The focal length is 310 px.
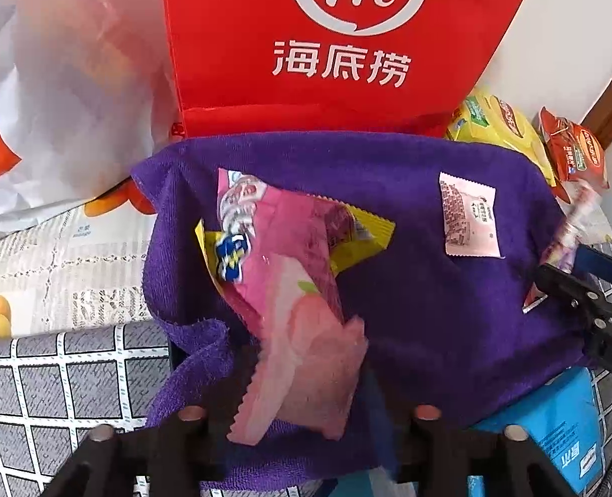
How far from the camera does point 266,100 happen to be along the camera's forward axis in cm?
20.3

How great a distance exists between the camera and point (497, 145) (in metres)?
0.257

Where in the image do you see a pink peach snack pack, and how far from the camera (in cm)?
[299,329], 10.2 cm

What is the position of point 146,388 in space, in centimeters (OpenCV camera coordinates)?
(-8.9, 7.6, 14.1)

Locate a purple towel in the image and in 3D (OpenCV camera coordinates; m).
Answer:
[413, 309], at (0.070, 0.039, 0.189)

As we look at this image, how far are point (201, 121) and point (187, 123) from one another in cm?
1.1

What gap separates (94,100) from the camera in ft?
0.472

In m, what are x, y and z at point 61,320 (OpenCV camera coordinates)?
(-0.162, 0.043, 0.152)

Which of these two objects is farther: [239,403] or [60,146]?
[60,146]

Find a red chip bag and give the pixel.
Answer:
(574, 154)

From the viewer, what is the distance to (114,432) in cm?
6.0

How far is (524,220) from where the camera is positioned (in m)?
0.245

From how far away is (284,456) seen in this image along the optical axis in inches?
4.45

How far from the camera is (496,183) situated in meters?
0.255

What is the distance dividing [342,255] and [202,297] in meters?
0.079

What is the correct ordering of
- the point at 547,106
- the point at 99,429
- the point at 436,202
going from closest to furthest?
the point at 99,429
the point at 436,202
the point at 547,106

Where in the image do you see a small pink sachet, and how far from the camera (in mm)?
[468,214], 220 mm

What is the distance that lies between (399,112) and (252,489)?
0.262 m

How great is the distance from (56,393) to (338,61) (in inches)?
10.99

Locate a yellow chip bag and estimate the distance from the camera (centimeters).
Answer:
[498,129], 27.1 centimeters

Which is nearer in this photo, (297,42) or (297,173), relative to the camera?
(297,42)

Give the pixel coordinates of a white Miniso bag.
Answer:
[3, 119]

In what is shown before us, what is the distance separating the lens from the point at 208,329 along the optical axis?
13.7cm
